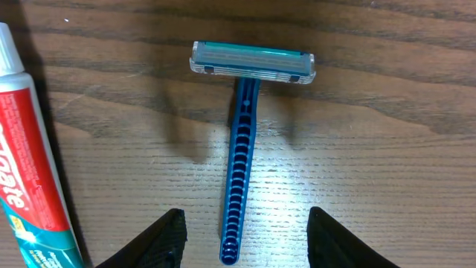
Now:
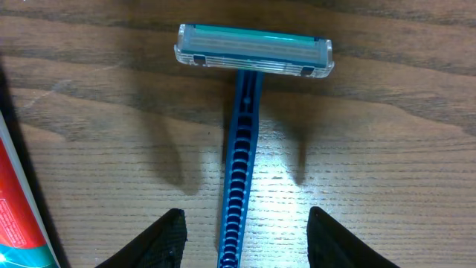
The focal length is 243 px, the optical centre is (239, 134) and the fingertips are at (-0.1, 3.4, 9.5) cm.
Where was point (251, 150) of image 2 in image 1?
[250, 145]
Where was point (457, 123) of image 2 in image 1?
[425, 123]
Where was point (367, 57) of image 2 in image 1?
[346, 67]
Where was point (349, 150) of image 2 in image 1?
[334, 146]
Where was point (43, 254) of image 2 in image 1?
[66, 238]
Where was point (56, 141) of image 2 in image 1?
[83, 137]
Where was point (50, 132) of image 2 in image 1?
[78, 129]
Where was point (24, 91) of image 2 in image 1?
[60, 94]
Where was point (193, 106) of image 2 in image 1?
[200, 108]
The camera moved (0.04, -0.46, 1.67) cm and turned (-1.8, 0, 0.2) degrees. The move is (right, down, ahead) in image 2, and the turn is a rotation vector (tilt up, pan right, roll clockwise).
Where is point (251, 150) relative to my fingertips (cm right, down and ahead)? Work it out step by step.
Match in image 1: (250, 145)
Lens distortion: small
Corrected for the turn = (250, 145) rotated by (1.8, 0, -0.2) degrees = (250, 137)
Shift in y = 137 - 150 = -13 px
Pixels from centre = 137 - 134 = 3 px
Depth = (focal length * move down - pixels from centre * move ahead) / shift = (243 * (-0.46) - 3 * 1.67) / (-13) = (-111.78 - 5.01) / (-13) = -116.79 / (-13) = 9.0 cm
Right of the camera = (x - centre x) * depth / focal length = (251 - 239) * 9.0 / 243 = 0.4 cm
Down from the camera = (y - centre y) * depth / focal length = (150 - 134) * 9.0 / 243 = 0.6 cm
Offset = (right, down, depth) - fingertips = (0.4, 0.6, 9.0) - (-0.1, 3.4, 9.5) = (0.5, -2.8, -0.5) cm
Would the fingertips close on that exact spot? no
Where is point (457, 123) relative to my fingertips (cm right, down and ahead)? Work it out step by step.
Match in image 1: (425, 123)
Lens distortion: small
Corrected for the turn = (425, 123) rotated by (1.8, 0, -0.2) degrees = (425, 115)
Shift in x = 425 - 457 = -32 px
Pixels from centre = 425 - 239 = 186 px
Depth = (focal length * move right - pixels from centre * move ahead) / shift = (243 * 0.04 - 186 * 1.67) / (-32) = (9.72 - 310.62) / (-32) = -300.9 / (-32) = 9.4 cm
Right of the camera: about 8.6 cm
Down from the camera: about -0.4 cm
Offset = (right, down, depth) - fingertips = (8.6, -0.4, 9.4) - (-0.1, 3.4, 9.5) = (8.7, -3.8, -0.1) cm
Would the fingertips close on that exact spot? no
